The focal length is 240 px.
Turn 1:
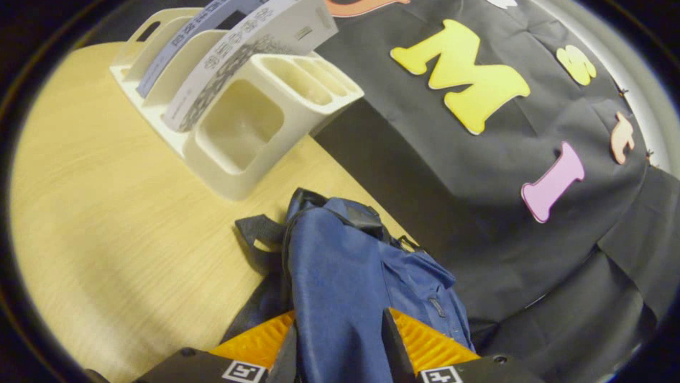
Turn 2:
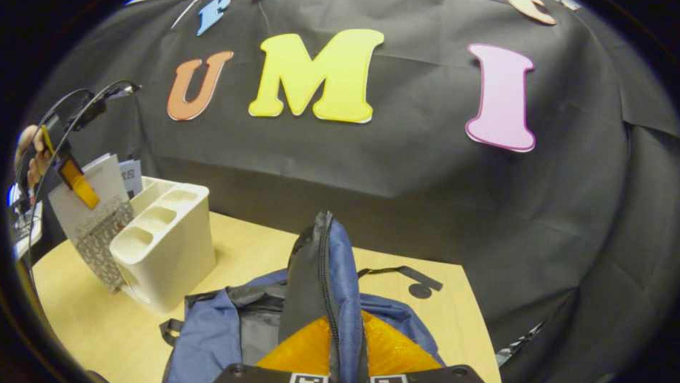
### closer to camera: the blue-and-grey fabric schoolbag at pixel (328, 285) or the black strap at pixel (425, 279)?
the blue-and-grey fabric schoolbag

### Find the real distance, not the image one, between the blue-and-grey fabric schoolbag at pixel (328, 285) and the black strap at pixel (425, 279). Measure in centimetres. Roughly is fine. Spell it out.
forty-five centimetres

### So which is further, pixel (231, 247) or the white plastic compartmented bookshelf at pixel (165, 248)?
pixel (231, 247)

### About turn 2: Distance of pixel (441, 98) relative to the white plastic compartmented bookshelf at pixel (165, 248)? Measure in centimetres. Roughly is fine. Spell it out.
sixty centimetres

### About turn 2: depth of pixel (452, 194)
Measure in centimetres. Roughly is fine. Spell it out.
forty-eight centimetres

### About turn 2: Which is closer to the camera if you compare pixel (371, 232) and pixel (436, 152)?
pixel (436, 152)

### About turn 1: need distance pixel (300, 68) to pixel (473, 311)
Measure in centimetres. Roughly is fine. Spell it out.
ninety-two centimetres

